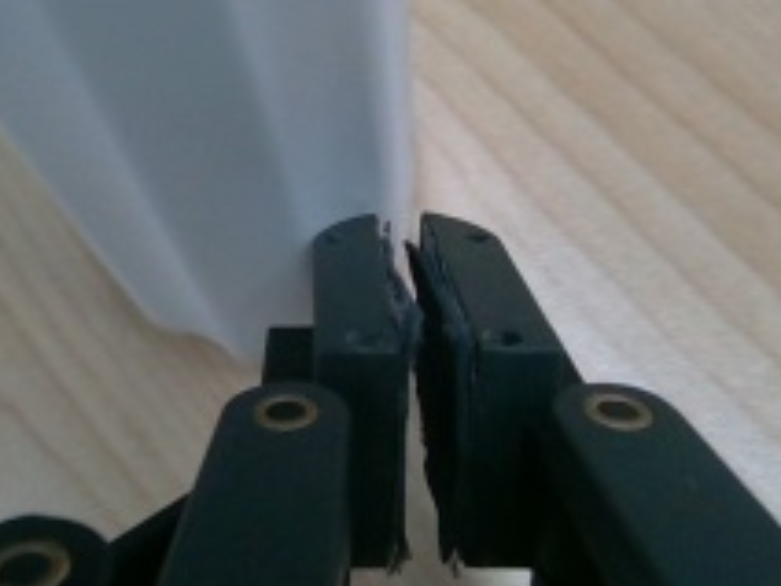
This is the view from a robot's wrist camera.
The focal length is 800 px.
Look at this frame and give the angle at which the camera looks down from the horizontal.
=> approximately 67°
